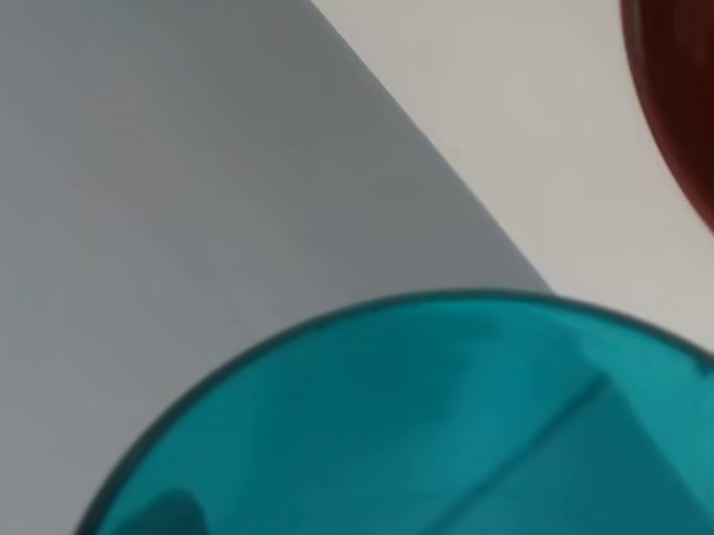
How far away does the surface at [73, 175] sit from the point where this was shot?

roughly 461 mm

How far away does the surface at [268, 242] sit from the point where this was shot?

roughly 475 mm

How far away does the surface at [239, 248] sit from the point where this was shot?

roughly 472 mm

How far away does the surface at [15, 451] sit from the point where this was shot?

roughly 435 mm

How far away does the surface at [197, 13] sit from the point where this was shot?

roughly 487 mm

How far away does the surface at [169, 145] sit from the point where this was shot?

roughly 474 mm

How far is it from the surface at [15, 451] over to the surface at [383, 242]?

roughly 189 mm

What is the direct line distance between the surface at [268, 242] and the surface at [73, 175]?

roughly 92 mm

